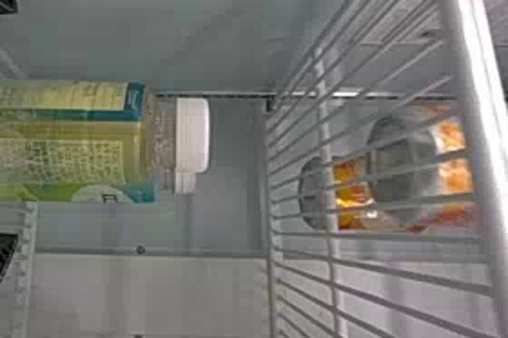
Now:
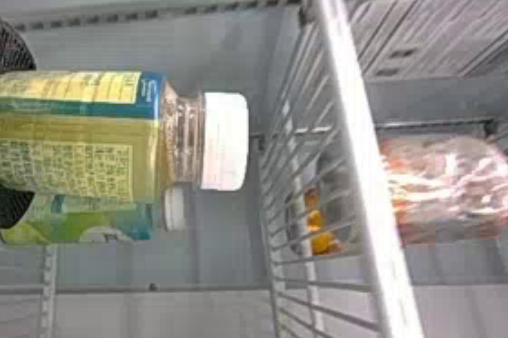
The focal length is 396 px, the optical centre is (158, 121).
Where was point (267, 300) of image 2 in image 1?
[263, 270]
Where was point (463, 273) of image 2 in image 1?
[460, 251]
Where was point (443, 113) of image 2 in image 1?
hidden
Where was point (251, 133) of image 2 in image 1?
[260, 92]
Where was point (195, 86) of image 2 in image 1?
[216, 30]
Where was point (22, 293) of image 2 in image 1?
out of view
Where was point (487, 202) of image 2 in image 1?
out of view
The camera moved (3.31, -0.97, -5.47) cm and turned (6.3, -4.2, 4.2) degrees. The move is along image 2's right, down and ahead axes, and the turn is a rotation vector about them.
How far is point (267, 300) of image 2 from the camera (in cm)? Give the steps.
Match in image 1: (263, 270)
Lens distortion: small
Without the rotation = (263, 270) rotated by (-6.3, 4.2, -4.2) degrees = (314, 316)
Shift in x = 314 - 267 = 47 px
Pixels from centre = 314 - 158 = 156 px
Depth = (focal length * move right - pixels from centre * move ahead) / shift = (396 * 3.31 - 156 * (-5.47)) / 47 = (1310.76 - (-853.32)) / 47 = 2164.08 / 47 = 46.0 cm
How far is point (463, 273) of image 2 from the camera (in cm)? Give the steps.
Match in image 1: (460, 251)
Lens distortion: small
Without the rotation = (460, 251) rotated by (-6.3, 4.2, -4.2) degrees = (535, 285)
Shift in x = 535 - 463 = 72 px
Pixels from centre = 535 - 158 = 377 px
Depth = (focal length * move right - pixels from centre * move ahead) / shift = (396 * 3.31 - 377 * (-5.47)) / 72 = (1310.76 - (-2062.19)) / 72 = 3372.95 / 72 = 46.8 cm
